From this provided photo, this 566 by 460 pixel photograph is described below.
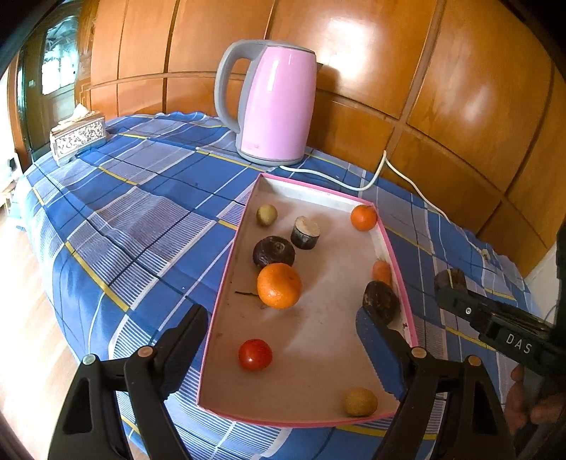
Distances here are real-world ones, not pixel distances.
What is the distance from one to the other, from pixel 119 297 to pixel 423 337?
338 millimetres

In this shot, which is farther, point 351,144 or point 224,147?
point 351,144

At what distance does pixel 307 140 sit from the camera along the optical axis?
52.0cm

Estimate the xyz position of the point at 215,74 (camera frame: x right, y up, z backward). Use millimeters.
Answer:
(-194, 513, -475)

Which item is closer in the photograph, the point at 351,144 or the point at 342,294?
the point at 342,294

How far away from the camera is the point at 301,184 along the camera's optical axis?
0.313 m

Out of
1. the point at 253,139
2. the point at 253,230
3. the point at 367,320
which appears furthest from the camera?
the point at 253,139

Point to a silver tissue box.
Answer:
[78,136]

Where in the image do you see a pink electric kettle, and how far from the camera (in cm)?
[272,106], 31.6 cm

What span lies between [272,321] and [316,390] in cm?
7.3

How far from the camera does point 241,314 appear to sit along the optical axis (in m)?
0.184

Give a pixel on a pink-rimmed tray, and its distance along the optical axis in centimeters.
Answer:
(226, 283), 18.4 centimeters

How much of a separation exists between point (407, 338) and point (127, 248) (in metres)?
0.316

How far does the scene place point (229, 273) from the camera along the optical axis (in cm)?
19.5

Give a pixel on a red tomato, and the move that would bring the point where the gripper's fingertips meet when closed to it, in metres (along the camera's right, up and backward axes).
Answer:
(255, 355), offset (-0.018, -0.043, -0.012)

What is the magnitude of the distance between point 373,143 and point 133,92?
93.1 centimetres

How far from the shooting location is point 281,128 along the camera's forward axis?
34.7 centimetres

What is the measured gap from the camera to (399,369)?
6.1 cm

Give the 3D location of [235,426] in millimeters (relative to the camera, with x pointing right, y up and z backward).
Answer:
(-36, -140, -124)

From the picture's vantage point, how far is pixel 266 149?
1.212 feet

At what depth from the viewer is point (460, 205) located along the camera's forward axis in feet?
1.441
